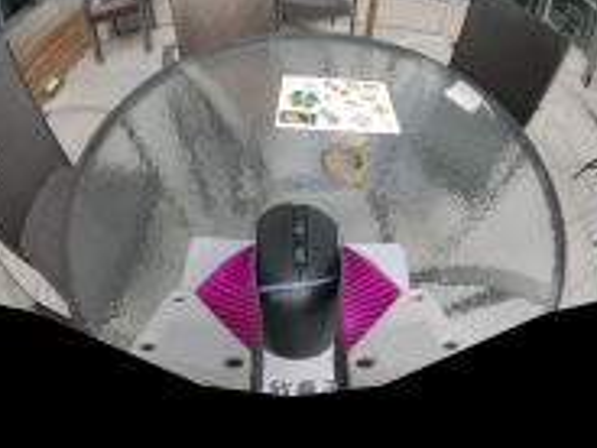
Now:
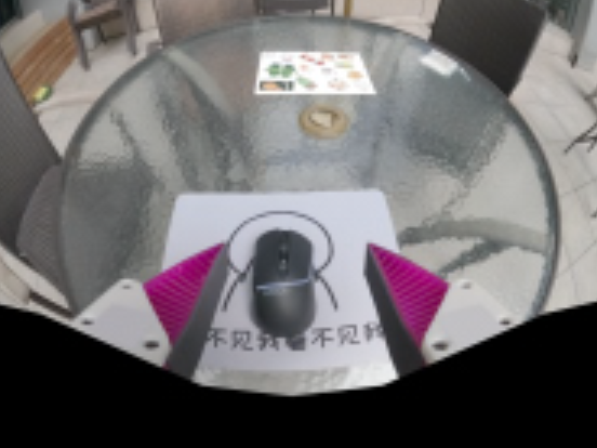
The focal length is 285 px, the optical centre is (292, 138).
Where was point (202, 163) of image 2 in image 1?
[219, 200]
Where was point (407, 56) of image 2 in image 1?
[431, 87]
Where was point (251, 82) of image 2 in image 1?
[271, 109]
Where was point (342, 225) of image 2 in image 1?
hidden
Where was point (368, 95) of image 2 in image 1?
[392, 134]
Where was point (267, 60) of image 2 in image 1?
[289, 86]
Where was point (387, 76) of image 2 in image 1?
[410, 108]
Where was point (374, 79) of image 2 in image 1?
[399, 114]
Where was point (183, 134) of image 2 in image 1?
[199, 165]
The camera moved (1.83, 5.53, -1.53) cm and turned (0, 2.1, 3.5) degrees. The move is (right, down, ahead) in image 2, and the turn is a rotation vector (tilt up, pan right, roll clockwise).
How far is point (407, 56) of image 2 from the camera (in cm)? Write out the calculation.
Match in image 1: (431, 87)
Lens distortion: too large to triangulate
Depth by eye ≈ 60.2 cm
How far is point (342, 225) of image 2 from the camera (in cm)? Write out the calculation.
Match in image 1: hidden, so can't triangulate
Depth by eye ≈ 31.6 cm
